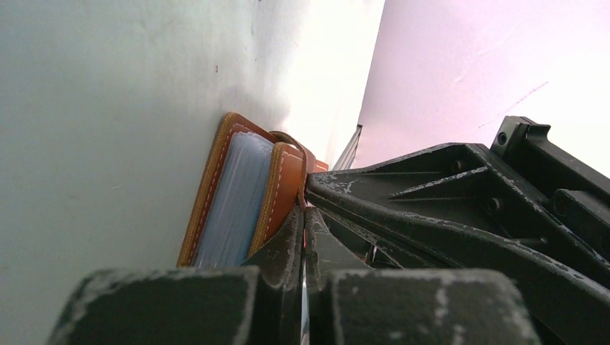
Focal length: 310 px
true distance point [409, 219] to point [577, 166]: 69 millimeters.
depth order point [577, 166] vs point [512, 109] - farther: Point [512, 109].
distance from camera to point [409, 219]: 120 millimeters.
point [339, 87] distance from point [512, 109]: 434 millimeters.
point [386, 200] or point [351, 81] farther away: Point [351, 81].
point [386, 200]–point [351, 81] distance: 283 millimeters.
